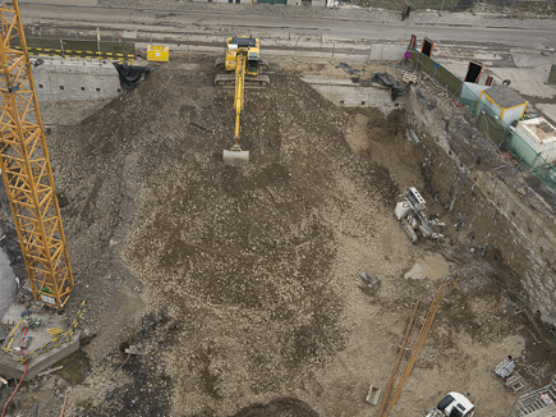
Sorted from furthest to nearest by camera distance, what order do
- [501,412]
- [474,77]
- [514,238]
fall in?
[474,77] > [514,238] > [501,412]

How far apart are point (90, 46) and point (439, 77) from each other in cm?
2687

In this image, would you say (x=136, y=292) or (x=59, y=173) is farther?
(x=59, y=173)

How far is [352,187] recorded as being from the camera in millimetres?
44924

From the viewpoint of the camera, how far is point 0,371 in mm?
33297

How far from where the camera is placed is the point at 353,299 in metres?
38.0

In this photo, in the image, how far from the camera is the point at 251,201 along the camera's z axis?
1617 inches

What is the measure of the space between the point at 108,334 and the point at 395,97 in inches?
1103

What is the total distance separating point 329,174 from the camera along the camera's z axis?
4467 centimetres

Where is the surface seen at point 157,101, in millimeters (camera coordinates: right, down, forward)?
(-8797, -7812, 44831)

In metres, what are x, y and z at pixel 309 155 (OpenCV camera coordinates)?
(2.28, -3.82, 44.76)

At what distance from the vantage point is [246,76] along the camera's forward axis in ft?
151

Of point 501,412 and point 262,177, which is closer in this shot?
point 501,412

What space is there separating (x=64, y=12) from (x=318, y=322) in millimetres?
36404

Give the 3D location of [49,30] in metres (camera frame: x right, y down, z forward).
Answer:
(-19.10, -14.89, 50.64)

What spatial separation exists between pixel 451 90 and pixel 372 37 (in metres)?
10.1

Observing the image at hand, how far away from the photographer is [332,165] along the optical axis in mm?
45325

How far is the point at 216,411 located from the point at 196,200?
47.0 ft

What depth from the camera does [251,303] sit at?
36768 millimetres

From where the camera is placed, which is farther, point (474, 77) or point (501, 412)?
point (474, 77)

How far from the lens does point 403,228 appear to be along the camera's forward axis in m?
43.4

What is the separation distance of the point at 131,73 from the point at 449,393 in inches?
1249

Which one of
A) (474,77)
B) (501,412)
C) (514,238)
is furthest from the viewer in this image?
(474,77)
